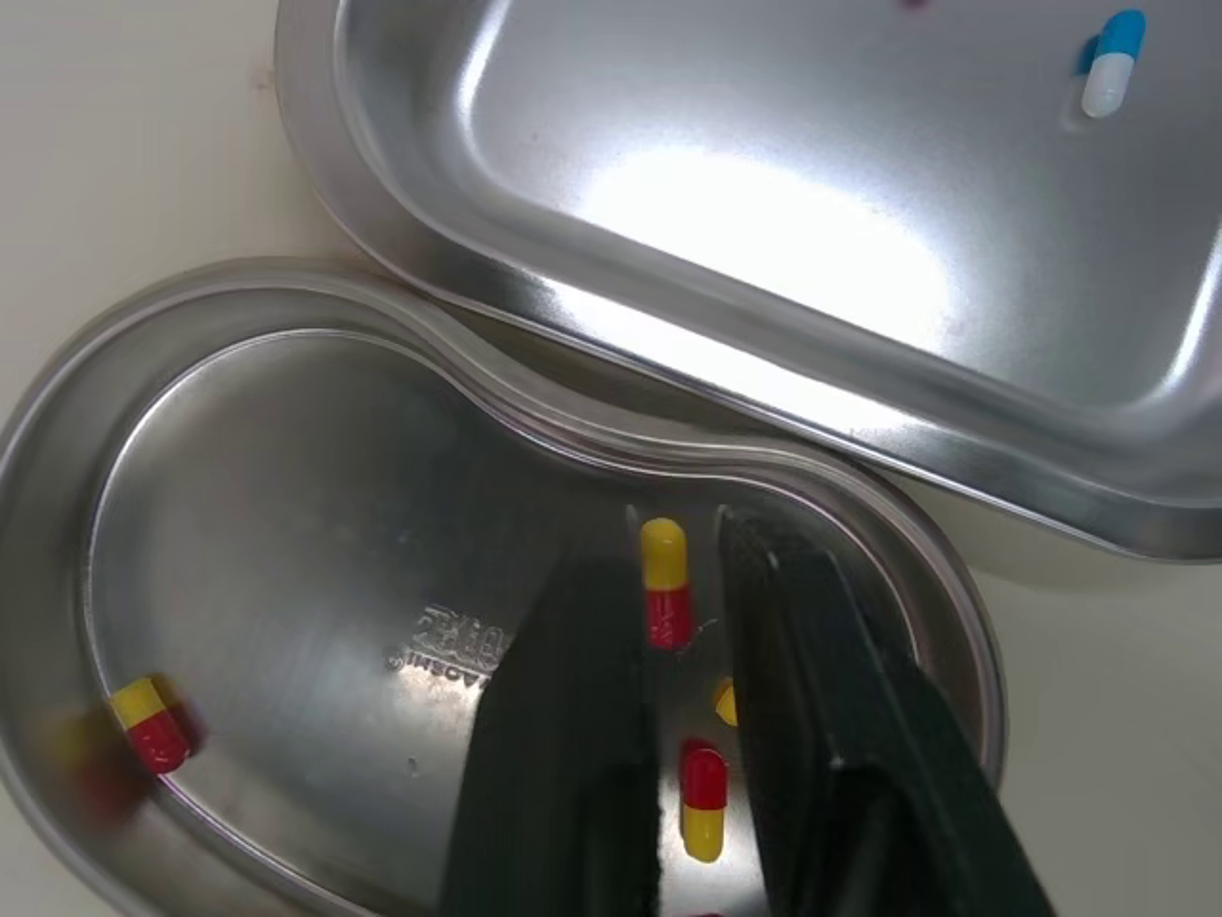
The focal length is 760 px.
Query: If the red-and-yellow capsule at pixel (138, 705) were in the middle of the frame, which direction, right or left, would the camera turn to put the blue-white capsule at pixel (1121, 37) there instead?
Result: right
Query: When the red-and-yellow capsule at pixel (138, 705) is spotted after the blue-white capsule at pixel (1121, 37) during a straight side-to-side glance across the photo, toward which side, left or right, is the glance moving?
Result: left
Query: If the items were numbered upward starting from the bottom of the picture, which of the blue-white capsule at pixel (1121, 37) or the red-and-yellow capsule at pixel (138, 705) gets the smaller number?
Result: the red-and-yellow capsule
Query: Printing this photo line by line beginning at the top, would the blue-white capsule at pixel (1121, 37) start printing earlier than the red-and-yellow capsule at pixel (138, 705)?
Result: yes
